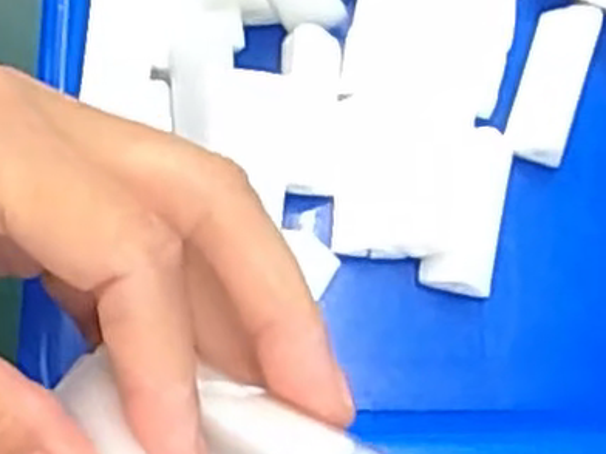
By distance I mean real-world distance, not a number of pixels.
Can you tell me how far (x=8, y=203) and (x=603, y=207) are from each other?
0.620 feet

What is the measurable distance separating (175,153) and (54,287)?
0.058m

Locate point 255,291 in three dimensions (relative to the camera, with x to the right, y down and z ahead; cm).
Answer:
(-0.9, 1.3, 20.2)

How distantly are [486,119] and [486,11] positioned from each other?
0.032 meters

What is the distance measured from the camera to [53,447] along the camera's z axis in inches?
7.25

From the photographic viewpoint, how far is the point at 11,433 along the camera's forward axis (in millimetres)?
185

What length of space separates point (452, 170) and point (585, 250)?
0.048m

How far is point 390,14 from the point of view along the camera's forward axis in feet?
0.990

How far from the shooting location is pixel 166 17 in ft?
0.905

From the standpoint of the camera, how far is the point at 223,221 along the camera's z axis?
203 mm

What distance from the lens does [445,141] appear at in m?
0.294

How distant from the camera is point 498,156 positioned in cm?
29.6

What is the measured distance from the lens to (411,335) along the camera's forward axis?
0.291 m

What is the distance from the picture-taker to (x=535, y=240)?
302 mm

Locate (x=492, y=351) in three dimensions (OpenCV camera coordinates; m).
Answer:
(0.054, 0.035, 0.291)

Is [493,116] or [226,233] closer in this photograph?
[226,233]

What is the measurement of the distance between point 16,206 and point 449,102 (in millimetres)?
152

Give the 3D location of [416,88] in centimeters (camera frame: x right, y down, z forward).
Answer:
(3.3, -4.0, 29.8)

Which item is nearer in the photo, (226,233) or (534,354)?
(226,233)

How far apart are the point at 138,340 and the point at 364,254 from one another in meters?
0.115
